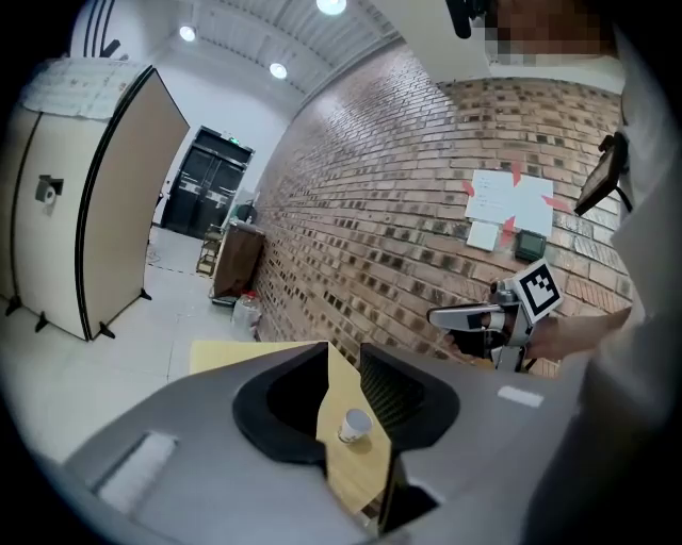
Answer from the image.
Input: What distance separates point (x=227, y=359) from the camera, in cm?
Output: 40.7
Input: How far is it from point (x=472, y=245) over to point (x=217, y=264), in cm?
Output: 214.6
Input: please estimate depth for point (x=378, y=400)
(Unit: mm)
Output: 78
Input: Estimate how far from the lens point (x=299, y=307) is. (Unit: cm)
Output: 106.2
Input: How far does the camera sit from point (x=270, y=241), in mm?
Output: 1853
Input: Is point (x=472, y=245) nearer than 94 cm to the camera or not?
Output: yes
